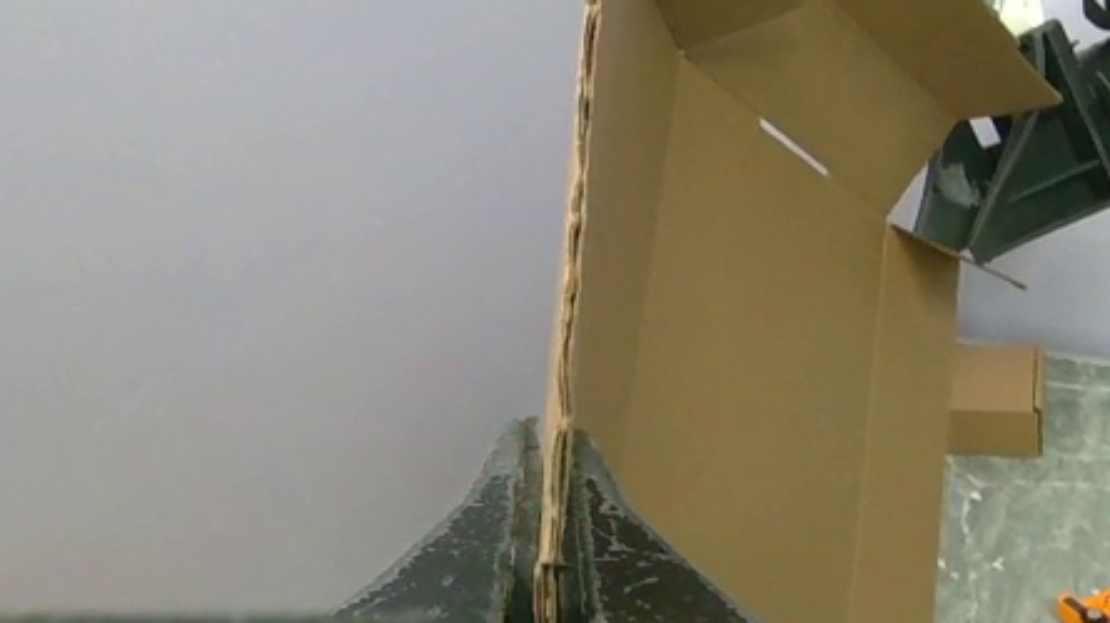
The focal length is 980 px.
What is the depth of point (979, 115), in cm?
49.7
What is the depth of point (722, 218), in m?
0.424
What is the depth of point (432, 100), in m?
0.813
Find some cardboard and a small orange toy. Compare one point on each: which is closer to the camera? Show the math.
Cardboard: pixel (999, 380), depth ≈ 82.5 cm
Small orange toy: pixel (1103, 619), depth ≈ 64.9 cm
Compare the depths: 64.9 < 82.5
Answer: small orange toy
